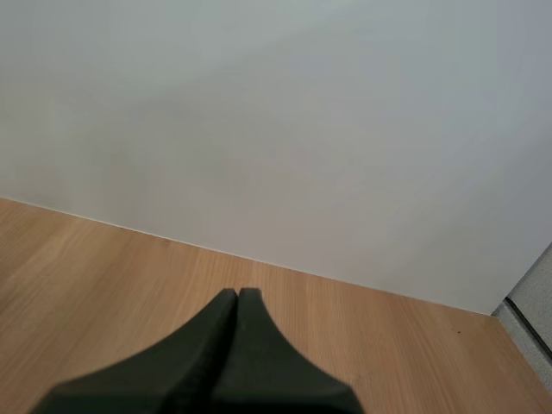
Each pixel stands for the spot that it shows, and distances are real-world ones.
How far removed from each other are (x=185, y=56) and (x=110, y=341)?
0.31m

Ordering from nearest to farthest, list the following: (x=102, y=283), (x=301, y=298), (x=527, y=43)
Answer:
1. (x=527, y=43)
2. (x=102, y=283)
3. (x=301, y=298)

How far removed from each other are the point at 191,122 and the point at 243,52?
103mm

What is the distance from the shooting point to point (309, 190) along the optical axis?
0.44m

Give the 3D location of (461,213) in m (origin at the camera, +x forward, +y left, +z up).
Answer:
(0.453, -0.249, -0.004)

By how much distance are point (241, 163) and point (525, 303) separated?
0.47 m

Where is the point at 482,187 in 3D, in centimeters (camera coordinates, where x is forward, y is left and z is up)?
(43.0, -26.5, 3.0)

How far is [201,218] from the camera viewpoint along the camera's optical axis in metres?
0.48

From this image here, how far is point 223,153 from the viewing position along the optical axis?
1.390 feet

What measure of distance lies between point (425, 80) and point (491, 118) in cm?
9.4

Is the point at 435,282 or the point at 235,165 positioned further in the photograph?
the point at 435,282

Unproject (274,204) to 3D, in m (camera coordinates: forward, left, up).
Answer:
(0.459, 0.005, 0.008)

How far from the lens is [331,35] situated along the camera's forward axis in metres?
0.35

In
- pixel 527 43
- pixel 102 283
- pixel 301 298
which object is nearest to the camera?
pixel 527 43

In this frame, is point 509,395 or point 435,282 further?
point 435,282

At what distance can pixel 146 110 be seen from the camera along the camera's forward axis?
1.311 feet

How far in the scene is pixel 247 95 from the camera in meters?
0.38

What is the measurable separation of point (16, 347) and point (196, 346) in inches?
13.67

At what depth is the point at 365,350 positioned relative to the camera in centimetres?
41.9

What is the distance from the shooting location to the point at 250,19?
13.47 inches

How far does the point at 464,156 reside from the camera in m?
0.41

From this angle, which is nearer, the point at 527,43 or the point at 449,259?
the point at 527,43

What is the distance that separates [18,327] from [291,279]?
1.067ft
